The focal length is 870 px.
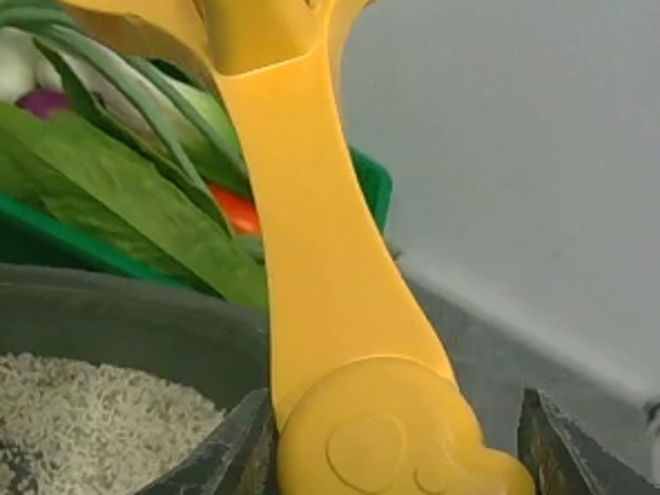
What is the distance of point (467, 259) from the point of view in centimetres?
80.9

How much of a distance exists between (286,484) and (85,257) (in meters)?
0.449

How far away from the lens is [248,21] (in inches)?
6.54

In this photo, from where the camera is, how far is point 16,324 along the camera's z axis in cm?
48.9

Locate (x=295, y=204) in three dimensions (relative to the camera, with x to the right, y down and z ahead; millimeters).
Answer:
(-6, -7, 155)

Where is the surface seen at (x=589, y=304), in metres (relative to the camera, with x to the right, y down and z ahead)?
(0.251, 0.055, 0.819)

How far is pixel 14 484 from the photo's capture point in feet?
1.600

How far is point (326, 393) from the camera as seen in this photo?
0.415 feet

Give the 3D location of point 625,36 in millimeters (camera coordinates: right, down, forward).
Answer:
(225, -160, 653)

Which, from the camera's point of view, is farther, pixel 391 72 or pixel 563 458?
pixel 391 72

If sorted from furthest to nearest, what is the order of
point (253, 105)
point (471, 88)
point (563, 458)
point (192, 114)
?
point (471, 88) → point (192, 114) → point (253, 105) → point (563, 458)

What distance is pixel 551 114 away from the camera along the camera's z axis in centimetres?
70.3

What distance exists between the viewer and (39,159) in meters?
0.516

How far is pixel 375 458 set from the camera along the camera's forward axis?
11.8 cm

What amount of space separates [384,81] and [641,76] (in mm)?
202

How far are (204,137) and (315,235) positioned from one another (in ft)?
1.664

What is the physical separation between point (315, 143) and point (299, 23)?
2.6 cm

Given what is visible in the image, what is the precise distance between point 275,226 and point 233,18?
0.135 ft

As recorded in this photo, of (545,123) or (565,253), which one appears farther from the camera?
(565,253)

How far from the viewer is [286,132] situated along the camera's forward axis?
0.163 m

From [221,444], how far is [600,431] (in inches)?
28.66

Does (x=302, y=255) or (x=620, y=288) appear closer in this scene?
(x=302, y=255)

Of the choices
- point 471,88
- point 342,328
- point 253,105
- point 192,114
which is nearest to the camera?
point 342,328
